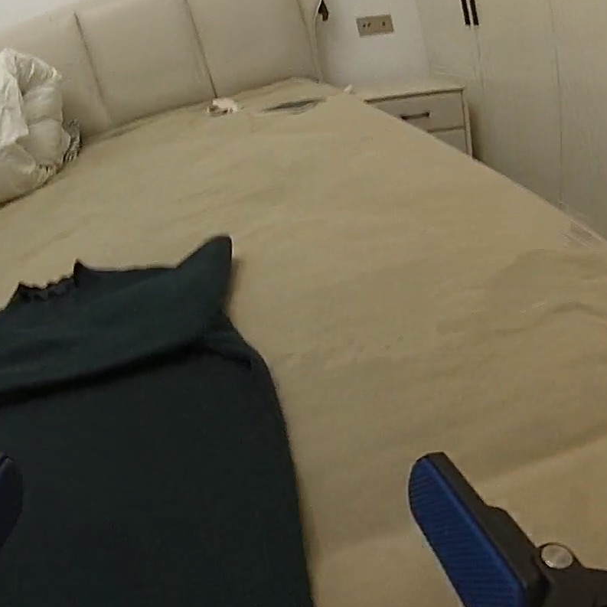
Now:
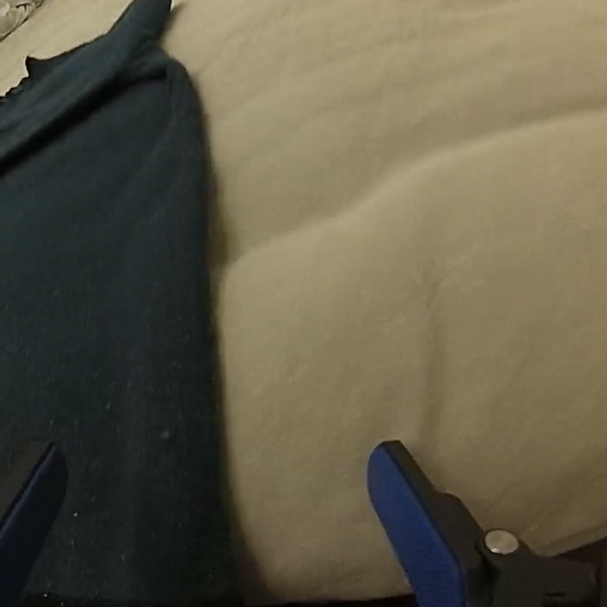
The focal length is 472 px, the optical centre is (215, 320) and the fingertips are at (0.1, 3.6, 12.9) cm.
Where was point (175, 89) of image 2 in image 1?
[261, 386]
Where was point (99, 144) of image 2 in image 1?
[175, 407]
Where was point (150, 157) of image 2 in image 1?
[240, 450]
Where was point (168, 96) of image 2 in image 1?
[254, 390]
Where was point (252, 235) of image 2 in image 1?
[337, 543]
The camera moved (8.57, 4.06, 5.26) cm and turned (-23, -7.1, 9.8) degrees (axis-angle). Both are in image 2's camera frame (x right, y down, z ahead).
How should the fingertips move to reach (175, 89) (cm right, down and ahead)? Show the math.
Same point in image 1: (261, 386)
Lens distortion: noticeable, but triangulation still works here
Without the rotation = (261, 386) rotated by (23, 7.1, -9.8) degrees = (318, 178)
Shift in x = 318 - 175 = 143 px
Pixels from centre = 318 - 215 = 103 px
Depth = (focal length × move right - pixels from centre × move ahead) / shift = (472 × 8.57 - 103 × 5.26) / 143 = (4045.04 - 541.78) / 143 = 3503.26 / 143 = 24.5 cm
Right of the camera ≈ -2.3 cm
Down from the camera ≈ -13.1 cm
Offset = (right, down, depth) - fingertips = (-2.3, -13.1, 24.5) - (0.1, 3.6, 12.9) = (-2.4, -16.7, 11.6) cm
Between the fingers? no
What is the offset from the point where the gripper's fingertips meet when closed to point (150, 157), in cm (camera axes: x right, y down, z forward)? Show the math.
Same point in image 1: (240, 450)
Lens distortion: small
Without the rotation = (240, 450) rotated by (23, 7.1, -9.8) degrees = (304, 247)
Shift in x = 304 - 150 = 154 px
Pixels from centre = 304 - 215 = 89 px
Depth = (focal length × move right - pixels from centre × move ahead) / shift = (472 × 8.57 - 89 × 5.26) / 154 = (4045.04 - 468.14) / 154 = 3576.9 / 154 = 23.2 cm
Right of the camera ≈ -3.4 cm
Down from the camera ≈ -8.4 cm
Offset = (right, down, depth) - fingertips = (-3.4, -8.4, 23.2) - (0.1, 3.6, 12.9) = (-3.5, -12.0, 10.3) cm
Between the fingers? no
